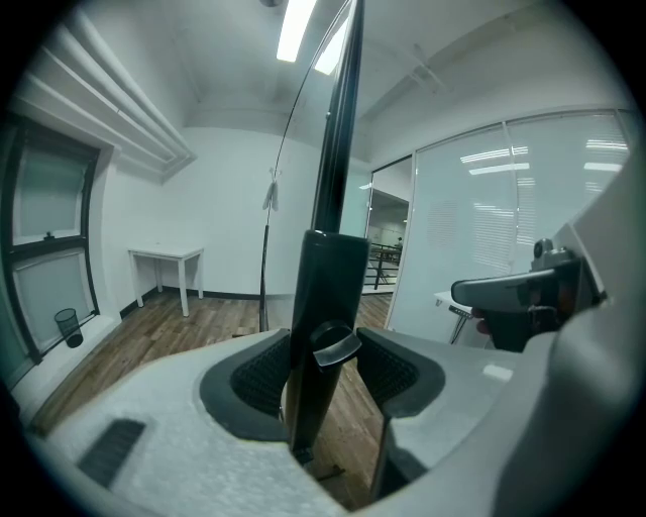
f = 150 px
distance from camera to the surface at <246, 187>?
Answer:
189cm
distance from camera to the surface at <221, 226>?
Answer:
189cm
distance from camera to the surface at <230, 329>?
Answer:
147cm
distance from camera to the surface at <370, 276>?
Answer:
318cm
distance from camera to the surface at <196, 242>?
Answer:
182cm
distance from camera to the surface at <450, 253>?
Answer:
122cm
